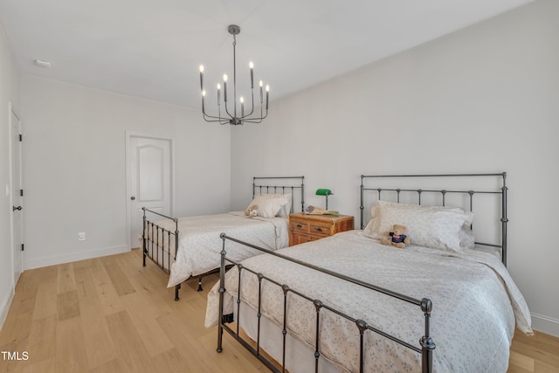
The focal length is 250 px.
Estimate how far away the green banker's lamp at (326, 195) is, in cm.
326.8
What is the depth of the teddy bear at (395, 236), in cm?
214.6
